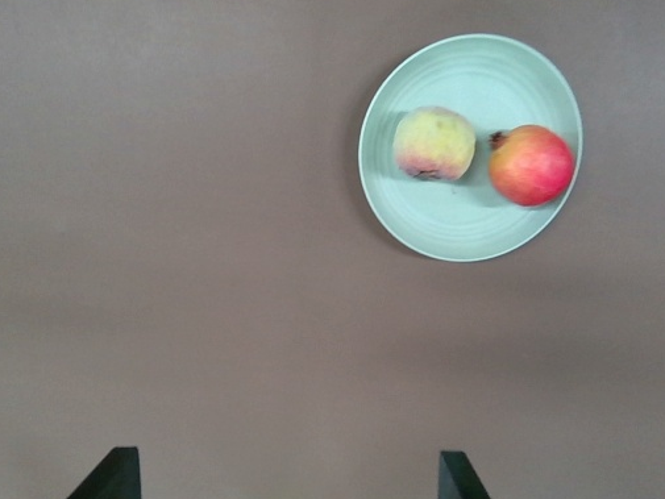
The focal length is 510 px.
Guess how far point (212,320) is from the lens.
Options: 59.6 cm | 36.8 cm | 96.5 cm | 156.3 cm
59.6 cm
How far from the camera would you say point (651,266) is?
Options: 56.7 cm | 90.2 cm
56.7 cm
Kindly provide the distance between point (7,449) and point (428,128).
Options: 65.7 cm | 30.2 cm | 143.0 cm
65.7 cm
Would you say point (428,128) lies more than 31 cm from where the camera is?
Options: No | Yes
Yes
